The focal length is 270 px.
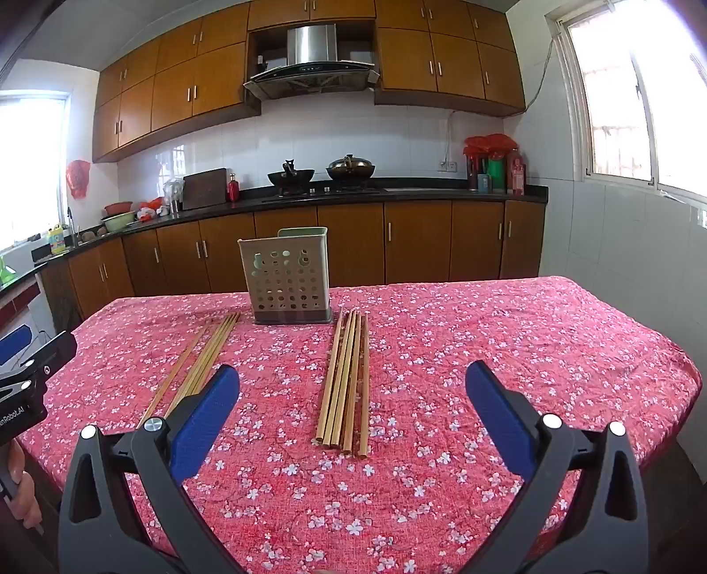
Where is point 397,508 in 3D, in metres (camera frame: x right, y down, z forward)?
(0.033, 0.165, 0.152)

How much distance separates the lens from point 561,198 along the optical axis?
4.311ft

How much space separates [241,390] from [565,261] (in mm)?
1870

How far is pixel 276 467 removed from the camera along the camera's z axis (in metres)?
0.19

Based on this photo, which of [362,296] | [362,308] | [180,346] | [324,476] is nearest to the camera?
[324,476]

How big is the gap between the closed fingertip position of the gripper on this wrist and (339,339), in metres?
0.26

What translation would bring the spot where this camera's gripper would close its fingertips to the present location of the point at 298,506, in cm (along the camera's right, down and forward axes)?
(-4.2, 13.0, 2.6)

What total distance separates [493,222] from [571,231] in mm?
542

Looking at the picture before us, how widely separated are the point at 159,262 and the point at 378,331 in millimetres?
1807

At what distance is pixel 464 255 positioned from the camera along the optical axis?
63.43 inches

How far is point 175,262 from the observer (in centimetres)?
155.2

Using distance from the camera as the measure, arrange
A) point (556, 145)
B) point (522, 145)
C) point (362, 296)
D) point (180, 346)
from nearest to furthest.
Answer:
point (180, 346), point (362, 296), point (556, 145), point (522, 145)

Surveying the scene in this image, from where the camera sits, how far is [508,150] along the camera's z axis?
5.319ft

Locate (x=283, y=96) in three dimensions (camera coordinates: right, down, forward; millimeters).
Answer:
(-529, -1460, 1676)

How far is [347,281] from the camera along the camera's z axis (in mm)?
1649

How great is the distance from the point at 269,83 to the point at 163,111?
861 millimetres

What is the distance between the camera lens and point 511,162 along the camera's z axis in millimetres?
1564

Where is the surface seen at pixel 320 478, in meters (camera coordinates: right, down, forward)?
(-0.026, 0.156, 0.181)

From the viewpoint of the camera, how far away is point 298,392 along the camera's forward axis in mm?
282

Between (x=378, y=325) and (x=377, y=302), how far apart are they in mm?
84

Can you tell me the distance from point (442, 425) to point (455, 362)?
0.342 feet

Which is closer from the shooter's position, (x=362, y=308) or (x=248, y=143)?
(x=362, y=308)

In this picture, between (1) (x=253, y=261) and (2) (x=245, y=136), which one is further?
(2) (x=245, y=136)

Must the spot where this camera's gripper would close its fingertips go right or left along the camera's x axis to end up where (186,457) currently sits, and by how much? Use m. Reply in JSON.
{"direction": "left", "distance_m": 0.051}

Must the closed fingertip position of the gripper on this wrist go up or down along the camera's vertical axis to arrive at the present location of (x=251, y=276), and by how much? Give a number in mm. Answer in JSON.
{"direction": "up", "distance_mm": 53}

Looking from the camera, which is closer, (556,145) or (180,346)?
(180,346)

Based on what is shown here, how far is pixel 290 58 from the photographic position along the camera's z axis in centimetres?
133.8
